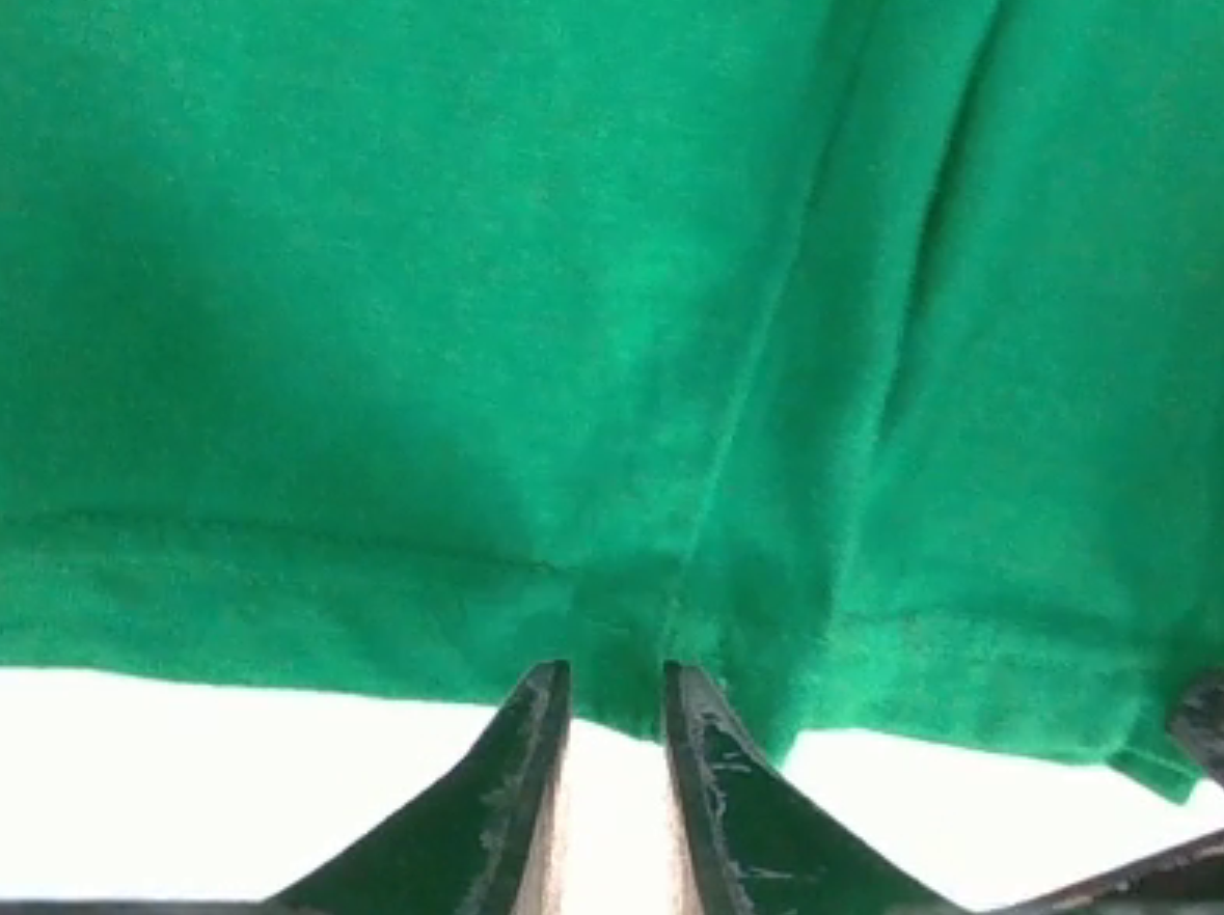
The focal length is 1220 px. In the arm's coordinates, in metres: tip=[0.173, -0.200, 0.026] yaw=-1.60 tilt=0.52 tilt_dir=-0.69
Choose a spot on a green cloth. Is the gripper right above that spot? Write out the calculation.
Green cloth: pixel (870, 253)
Where the gripper would land: (586, 642)
Error right in the picture ≈ 0.035 m
Error up in the picture ≈ 0.048 m
Picture right, in the arm's axes = (cos(yaw), sin(yaw)) = (cos(-1.60), sin(-1.60)) = (-0.029, -1.000)
Picture up, in the arm's axes = (-sin(yaw), cos(yaw)) = (1.000, -0.029)
Move = error right × picture right + error up × picture up = 0.035 × (-0.029, -1.000) + 0.048 × (1.000, -0.029) = (0.047, -0.036) m
New position = tip + move = (0.173, -0.200) + (0.047, -0.036) = (0.220, -0.236) m
Length of the move = √(0.047² + (-0.036)²) = 0.059 m
Lined up (within 0.02 m)? 0.059 ≥ 0.02, so no
